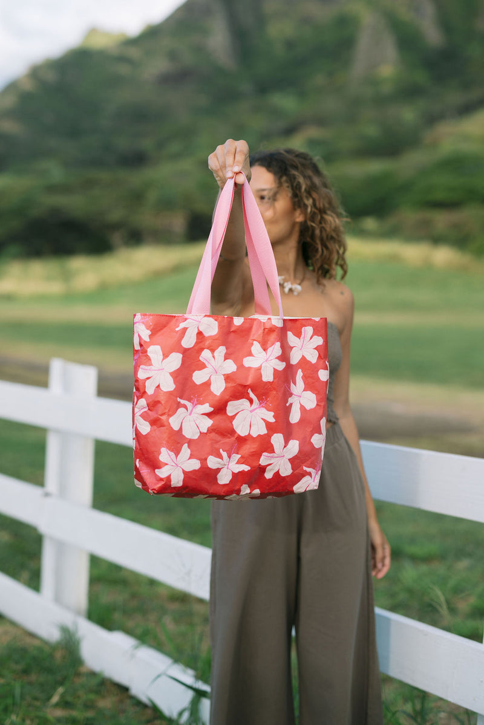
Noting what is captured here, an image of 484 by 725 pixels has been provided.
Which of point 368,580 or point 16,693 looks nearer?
point 368,580

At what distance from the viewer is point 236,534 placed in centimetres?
162

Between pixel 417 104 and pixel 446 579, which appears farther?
pixel 417 104

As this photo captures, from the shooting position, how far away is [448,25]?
9.30 meters

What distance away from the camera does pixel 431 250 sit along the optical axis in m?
9.12

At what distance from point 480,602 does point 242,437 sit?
243 centimetres

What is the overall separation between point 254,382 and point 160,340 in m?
0.19

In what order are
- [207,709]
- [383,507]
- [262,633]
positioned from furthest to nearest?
[383,507] > [207,709] > [262,633]

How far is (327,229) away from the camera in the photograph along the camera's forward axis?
1.75 metres

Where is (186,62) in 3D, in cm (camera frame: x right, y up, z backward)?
(-86, 460, -1052)

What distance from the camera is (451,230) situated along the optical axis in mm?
8984

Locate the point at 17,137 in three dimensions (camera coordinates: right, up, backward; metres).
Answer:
(-3.42, 3.43, -10.46)

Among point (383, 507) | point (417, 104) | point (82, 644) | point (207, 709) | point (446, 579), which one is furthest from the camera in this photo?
point (417, 104)

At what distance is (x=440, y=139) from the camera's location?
9.29m

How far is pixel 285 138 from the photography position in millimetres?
9617

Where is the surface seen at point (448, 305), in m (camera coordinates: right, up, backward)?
(2.62, 0.73, -8.73)

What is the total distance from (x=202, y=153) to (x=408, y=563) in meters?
7.77

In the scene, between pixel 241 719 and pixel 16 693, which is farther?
pixel 16 693

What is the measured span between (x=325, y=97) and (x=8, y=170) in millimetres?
4786

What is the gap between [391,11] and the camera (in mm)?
9719

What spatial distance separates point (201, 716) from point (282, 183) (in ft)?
5.27

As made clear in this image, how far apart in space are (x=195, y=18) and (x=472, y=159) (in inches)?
194

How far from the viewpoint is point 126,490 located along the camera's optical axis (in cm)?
572
